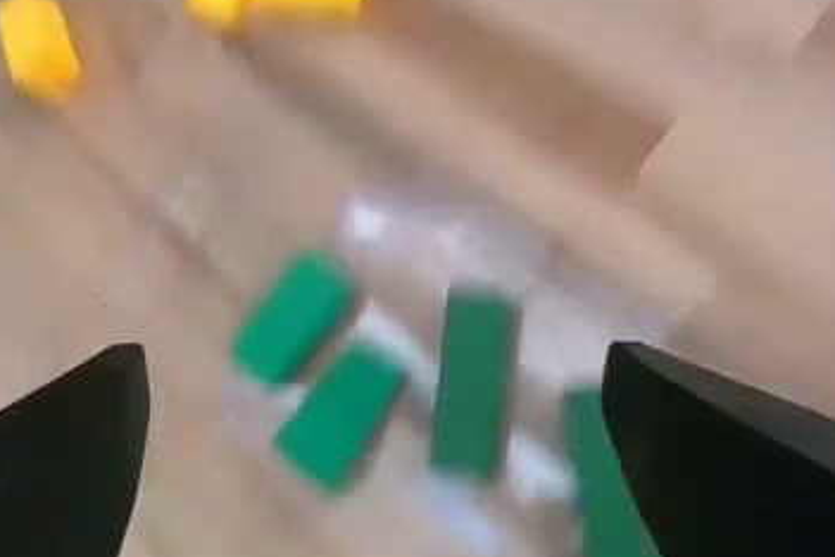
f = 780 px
A vertical partition drawn in the image halfway between the small yellow block at column 29, row 17 and the green block at column 327, row 434 splits the picture in two. Which part holds the small yellow block at column 29, row 17: left or right? left
If columns are counted from the image's right edge, is the green block at column 327, row 434's column number minus the small yellow block at column 29, row 17's positive or negative? negative
